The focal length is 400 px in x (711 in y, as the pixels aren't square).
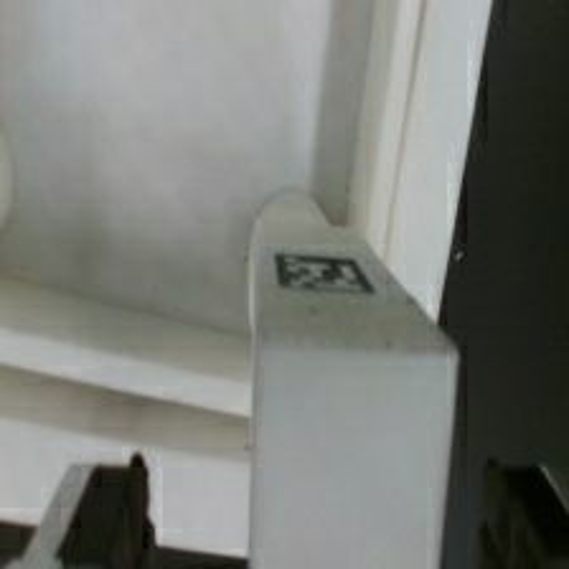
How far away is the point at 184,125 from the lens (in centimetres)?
14.1

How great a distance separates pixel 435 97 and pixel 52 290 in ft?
0.444

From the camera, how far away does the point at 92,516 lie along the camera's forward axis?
0.228 ft

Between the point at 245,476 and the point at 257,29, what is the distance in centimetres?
8.7

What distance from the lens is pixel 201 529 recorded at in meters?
0.135

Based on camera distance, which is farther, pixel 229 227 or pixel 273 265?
pixel 229 227

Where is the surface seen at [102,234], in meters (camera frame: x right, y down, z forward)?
(-0.066, -0.009, 0.143)

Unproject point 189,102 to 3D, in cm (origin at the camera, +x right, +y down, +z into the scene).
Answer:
(-3.5, -3.5, 14.1)

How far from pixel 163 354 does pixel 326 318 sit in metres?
0.080

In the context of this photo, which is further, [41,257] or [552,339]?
[552,339]

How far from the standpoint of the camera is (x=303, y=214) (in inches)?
5.54

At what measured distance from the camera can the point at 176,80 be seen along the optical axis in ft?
0.456

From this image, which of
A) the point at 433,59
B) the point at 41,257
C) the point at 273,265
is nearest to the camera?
the point at 273,265

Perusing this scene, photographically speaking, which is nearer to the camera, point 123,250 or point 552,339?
point 123,250

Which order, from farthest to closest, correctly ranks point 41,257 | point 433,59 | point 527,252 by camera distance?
point 527,252, point 41,257, point 433,59

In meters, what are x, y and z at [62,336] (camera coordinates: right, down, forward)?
(-0.071, 0.010, 0.126)

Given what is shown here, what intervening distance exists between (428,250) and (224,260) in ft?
0.235

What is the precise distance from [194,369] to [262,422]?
0.239 feet

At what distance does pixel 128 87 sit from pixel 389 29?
8.7 centimetres

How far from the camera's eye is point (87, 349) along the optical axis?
4.89 inches

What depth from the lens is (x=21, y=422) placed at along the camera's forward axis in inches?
4.92

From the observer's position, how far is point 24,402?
12.5cm

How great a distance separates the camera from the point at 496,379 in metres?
0.174
